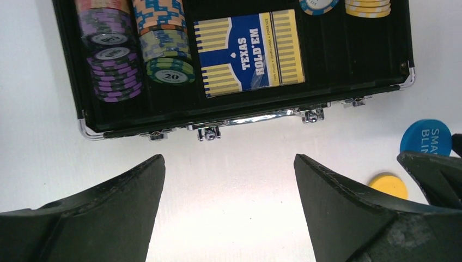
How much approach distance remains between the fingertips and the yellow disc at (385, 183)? 4.0 cm
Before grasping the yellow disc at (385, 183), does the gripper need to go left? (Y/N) N
